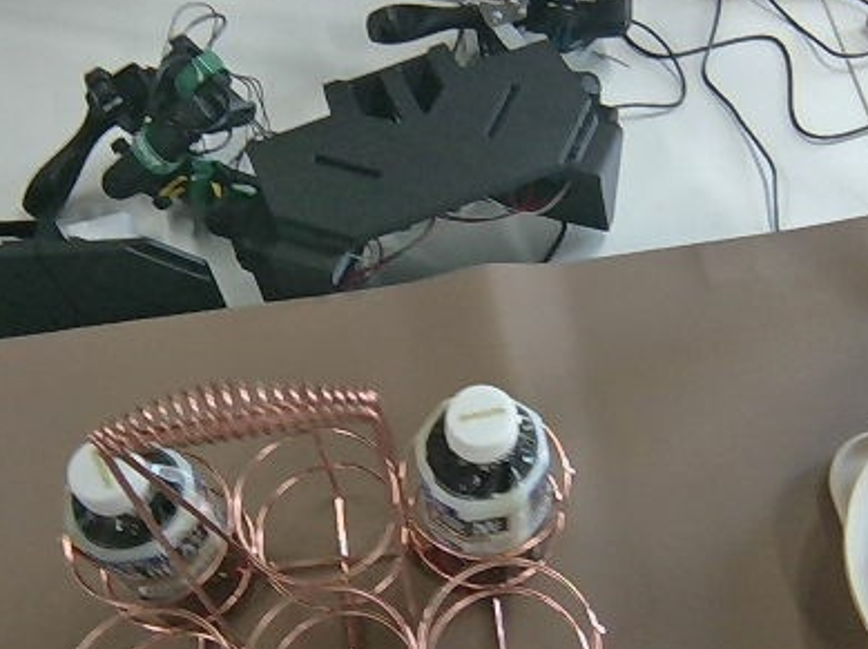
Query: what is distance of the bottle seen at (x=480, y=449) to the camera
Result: The camera is 43.9 centimetres from the bottle seen at (x=480, y=449).
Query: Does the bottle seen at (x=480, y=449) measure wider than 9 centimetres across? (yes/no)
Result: no
